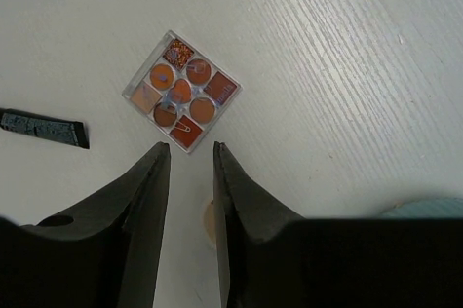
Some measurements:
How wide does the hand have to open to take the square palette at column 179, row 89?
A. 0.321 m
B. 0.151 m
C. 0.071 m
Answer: C
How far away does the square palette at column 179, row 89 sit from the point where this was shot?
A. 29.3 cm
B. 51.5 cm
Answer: A
